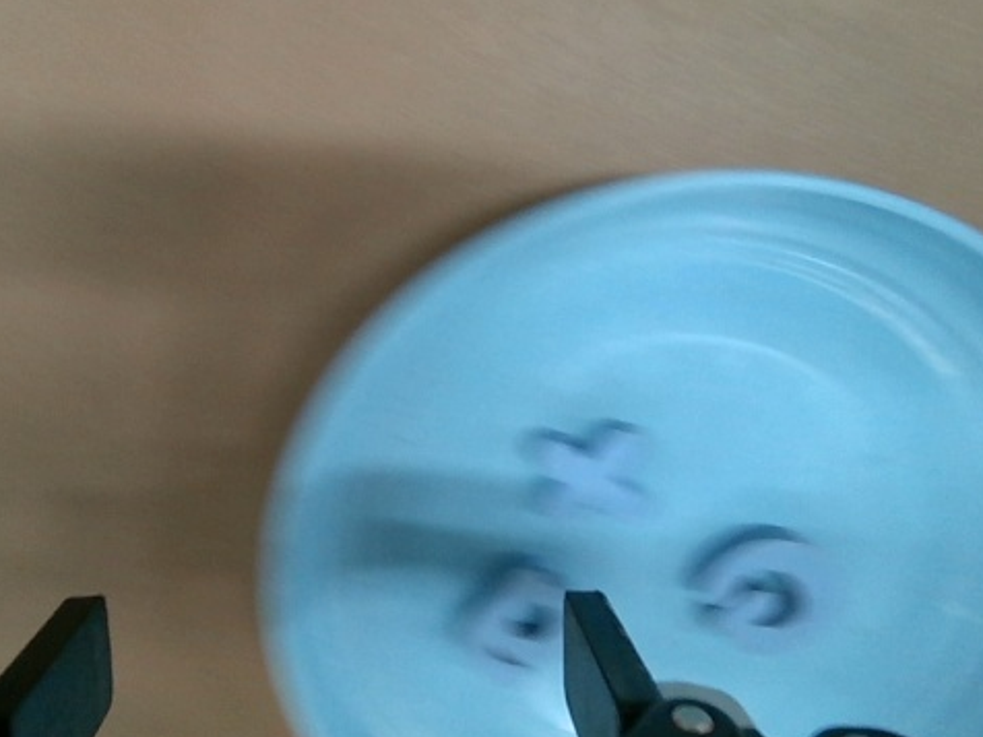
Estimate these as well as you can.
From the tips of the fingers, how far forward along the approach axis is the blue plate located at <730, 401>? About 3.0 centimeters
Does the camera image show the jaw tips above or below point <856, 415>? Below
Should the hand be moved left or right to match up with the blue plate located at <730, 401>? Right
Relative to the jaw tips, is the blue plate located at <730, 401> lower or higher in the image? Higher
